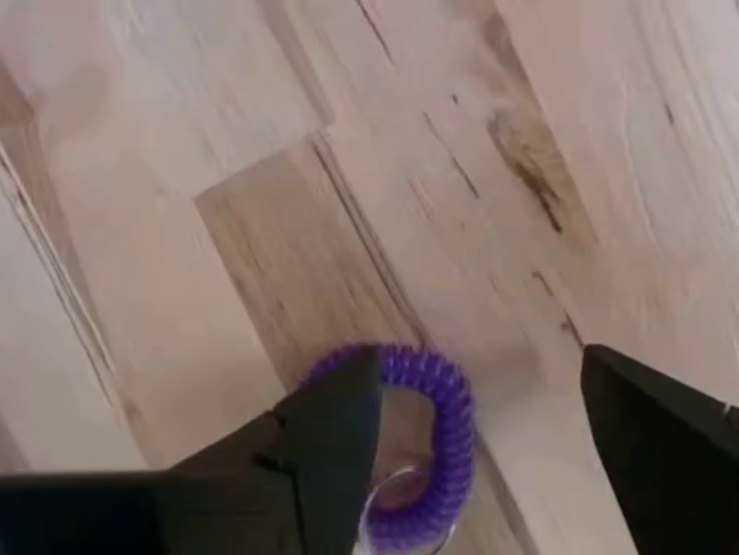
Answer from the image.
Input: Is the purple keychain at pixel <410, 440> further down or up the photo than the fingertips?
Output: The purple keychain at pixel <410, 440> is further down in the photo.
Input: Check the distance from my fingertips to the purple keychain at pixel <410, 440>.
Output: It's 1.5 in.
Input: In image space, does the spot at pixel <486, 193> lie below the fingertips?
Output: No.
